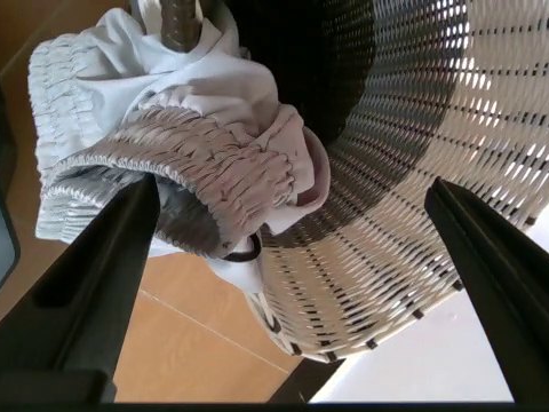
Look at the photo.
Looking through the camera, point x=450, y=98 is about 15.3 in away.
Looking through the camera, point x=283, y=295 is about 13.4 in away.
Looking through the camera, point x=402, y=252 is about 14.0 in away.
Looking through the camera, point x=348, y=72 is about 20.0 in away.
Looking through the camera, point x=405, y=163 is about 16.4 in away.
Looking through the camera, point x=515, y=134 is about 13.1 in away.
